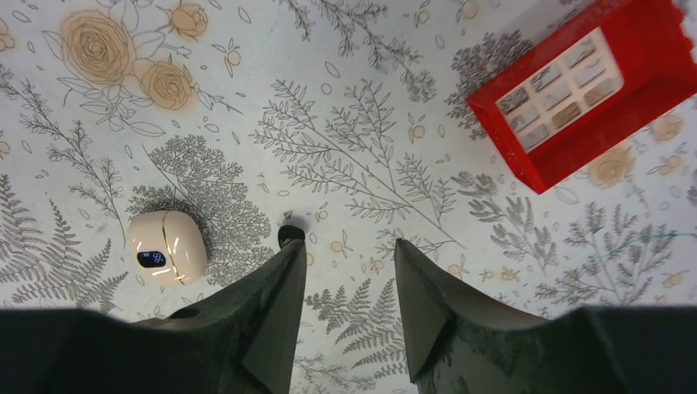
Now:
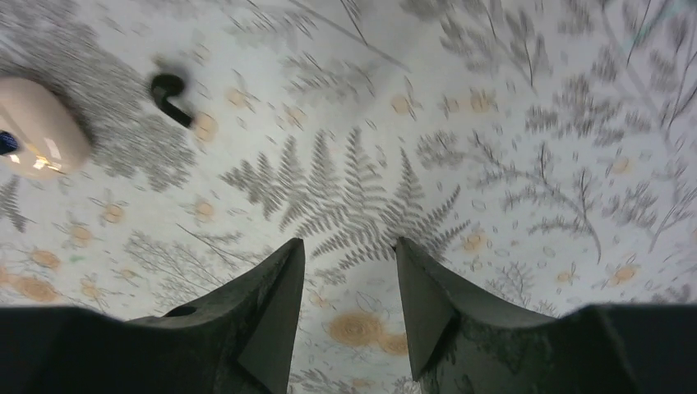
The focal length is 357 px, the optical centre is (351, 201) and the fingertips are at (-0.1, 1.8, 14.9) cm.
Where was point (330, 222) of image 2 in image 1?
[377, 341]
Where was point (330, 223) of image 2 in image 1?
[377, 342]
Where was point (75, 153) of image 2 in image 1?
[198, 266]
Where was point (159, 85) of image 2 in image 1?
[284, 233]
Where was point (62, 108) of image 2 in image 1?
[202, 235]
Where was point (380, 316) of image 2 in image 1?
out of view
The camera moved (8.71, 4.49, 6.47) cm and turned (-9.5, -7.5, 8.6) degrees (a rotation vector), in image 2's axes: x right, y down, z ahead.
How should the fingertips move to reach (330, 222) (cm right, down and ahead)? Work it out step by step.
In image 1: (377, 341)
Lens distortion: small
Without the rotation = (377, 341) rotated by (9.5, 7.5, -8.6) degrees = (438, 270)
Disparity in x = 438 − 330 = 108 px
Pixels from centre = 438 − 351 = 87 px
Depth = (focal length × move right − pixels from centre × move ahead) ÷ disparity = (357 × 8.71 − 87 × 6.47) ÷ 108 = (3109.47 − 562.89) ÷ 108 = 2546.58 ÷ 108 = 23.6 cm
Right of the camera = (x − centre x) × depth ÷ focal length = (330 − 351) × 23.6 ÷ 357 = -1.4 cm
Down from the camera = (y − centre y) × depth ÷ focal length = (222 − 201) × 23.6 ÷ 357 = 1.4 cm
From the fingertips = (right, down, depth) − fingertips = (-1.4, 1.4, 23.6) − (-0.1, 1.8, 14.9) = (-1.3, -0.4, 8.7) cm
Between the fingers? no
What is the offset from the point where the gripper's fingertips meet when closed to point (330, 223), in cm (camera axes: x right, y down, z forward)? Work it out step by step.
In image 1: (377, 342)
Lens distortion: small
Without the rotation = (377, 342) rotated by (9.5, 7.5, -8.6) degrees = (438, 271)
Disparity in x = 438 − 330 = 108 px
Pixels from centre = 438 − 351 = 87 px
Depth = (focal length × move right − pixels from centre × move ahead) ÷ disparity = (357 × 8.71 − 87 × 6.47) ÷ 108 = (3109.47 − 562.89) ÷ 108 = 2546.58 ÷ 108 = 23.6 cm
Right of the camera = (x − centre x) × depth ÷ focal length = (330 − 351) × 23.6 ÷ 357 = -1.4 cm
Down from the camera = (y − centre y) × depth ÷ focal length = (223 − 201) × 23.6 ÷ 357 = 1.5 cm
From the fingertips = (right, down, depth) − fingertips = (-1.4, 1.5, 23.6) − (-0.1, 1.8, 14.9) = (-1.3, -0.3, 8.7) cm
Between the fingers? no
